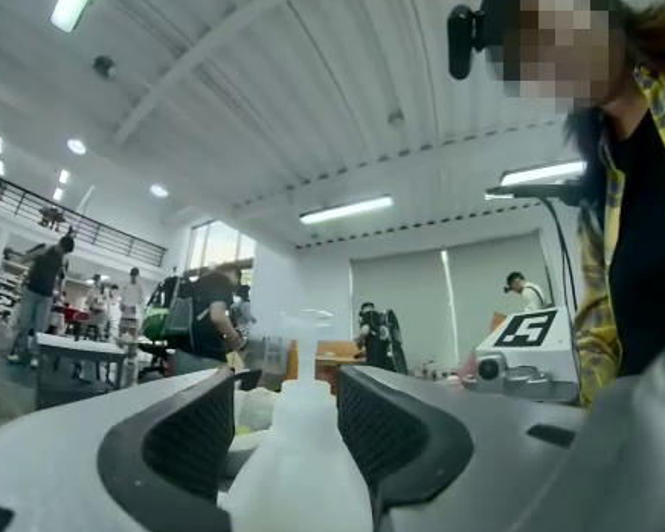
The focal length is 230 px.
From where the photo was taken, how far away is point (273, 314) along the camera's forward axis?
477.2cm

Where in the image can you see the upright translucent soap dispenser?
(298,506)

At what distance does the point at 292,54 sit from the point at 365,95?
26.62 inches

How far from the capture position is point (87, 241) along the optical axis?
138.33 inches

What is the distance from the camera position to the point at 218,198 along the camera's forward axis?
9.456ft

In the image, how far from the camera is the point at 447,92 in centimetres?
160.8

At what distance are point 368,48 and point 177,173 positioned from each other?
2396 mm

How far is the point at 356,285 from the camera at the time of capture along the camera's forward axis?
4497 mm

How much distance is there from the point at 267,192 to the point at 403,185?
1781 mm

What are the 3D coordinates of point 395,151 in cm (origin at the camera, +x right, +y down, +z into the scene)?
(70.3, -119.8, 232.2)

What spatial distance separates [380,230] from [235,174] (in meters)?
2.69

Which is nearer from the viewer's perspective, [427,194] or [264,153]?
[264,153]

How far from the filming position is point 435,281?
13.103 feet

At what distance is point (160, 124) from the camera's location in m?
1.60

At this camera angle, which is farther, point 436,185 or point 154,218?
point 154,218

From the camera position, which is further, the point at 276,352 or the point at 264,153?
the point at 276,352

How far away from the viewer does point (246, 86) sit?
4.783ft

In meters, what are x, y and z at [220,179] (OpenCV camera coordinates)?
(-1.373, -1.102, 2.544)
